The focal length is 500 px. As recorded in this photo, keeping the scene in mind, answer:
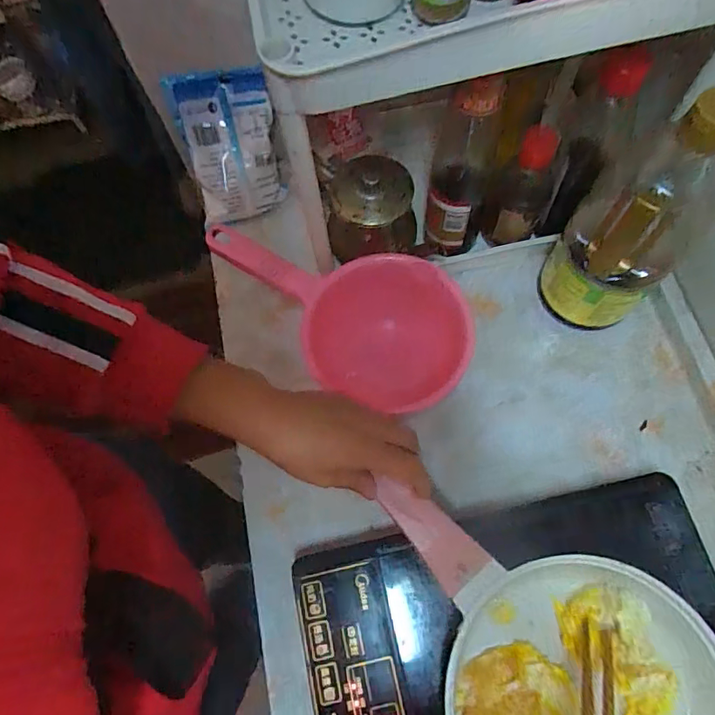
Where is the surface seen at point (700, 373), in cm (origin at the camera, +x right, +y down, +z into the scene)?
(34.7, 1.6, 50.6)

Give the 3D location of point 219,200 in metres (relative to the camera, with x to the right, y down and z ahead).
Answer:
(-0.161, -0.182, 0.582)

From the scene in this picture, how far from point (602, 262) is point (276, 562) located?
0.410 meters

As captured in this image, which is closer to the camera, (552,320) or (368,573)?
(368,573)

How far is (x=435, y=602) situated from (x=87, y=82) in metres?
1.569

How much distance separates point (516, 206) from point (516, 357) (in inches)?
6.22

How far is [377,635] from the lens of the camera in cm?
40.8

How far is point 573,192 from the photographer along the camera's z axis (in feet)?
1.630

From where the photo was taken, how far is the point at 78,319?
28.6 centimetres

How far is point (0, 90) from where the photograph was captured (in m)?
1.472

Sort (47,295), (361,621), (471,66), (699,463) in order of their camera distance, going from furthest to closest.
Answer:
(699,463)
(361,621)
(471,66)
(47,295)

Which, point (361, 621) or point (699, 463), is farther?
point (699, 463)

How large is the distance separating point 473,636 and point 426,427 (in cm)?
20.4

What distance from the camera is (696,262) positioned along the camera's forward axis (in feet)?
1.594

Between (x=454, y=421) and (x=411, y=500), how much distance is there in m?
0.161

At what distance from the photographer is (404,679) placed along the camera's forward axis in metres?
0.395

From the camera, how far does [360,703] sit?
39.5cm

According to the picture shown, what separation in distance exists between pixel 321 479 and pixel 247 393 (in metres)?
0.078

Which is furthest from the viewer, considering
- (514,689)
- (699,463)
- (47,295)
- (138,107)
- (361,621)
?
(138,107)

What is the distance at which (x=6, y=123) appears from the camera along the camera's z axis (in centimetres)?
152.2

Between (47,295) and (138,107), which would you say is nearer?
(47,295)

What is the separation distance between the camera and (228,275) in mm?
572

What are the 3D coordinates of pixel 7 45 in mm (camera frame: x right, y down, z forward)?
(-935, -832, 1335)
